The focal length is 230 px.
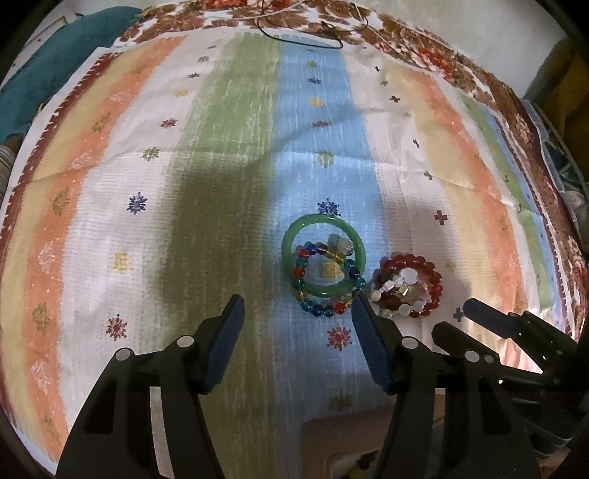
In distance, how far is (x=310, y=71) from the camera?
294 millimetres

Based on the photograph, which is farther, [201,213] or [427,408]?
[201,213]

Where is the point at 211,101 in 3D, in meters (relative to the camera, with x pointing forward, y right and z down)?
(0.235, -0.112, -0.183)

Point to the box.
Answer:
(331, 438)

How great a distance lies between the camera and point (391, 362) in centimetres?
7.0

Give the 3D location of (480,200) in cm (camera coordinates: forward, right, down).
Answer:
(27.0, 28.9, -6.9)

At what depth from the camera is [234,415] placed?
131 millimetres

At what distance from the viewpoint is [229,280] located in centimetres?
17.1

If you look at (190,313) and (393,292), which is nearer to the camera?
(190,313)

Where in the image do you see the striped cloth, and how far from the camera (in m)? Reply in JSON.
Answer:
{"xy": [221, 184], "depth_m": 0.200}

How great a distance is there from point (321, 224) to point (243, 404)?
16.6cm

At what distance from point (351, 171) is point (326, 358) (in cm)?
18.5

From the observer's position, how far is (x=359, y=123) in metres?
0.261

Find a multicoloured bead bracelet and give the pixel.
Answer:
(320, 308)

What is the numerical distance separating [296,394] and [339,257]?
12.2 centimetres

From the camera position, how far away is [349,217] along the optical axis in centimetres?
21.2

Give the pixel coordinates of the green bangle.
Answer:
(324, 254)

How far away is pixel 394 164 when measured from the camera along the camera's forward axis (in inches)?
9.70

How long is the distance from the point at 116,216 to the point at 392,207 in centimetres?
28.3

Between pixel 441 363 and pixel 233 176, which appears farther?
pixel 233 176

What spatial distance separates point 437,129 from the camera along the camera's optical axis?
0.310 metres
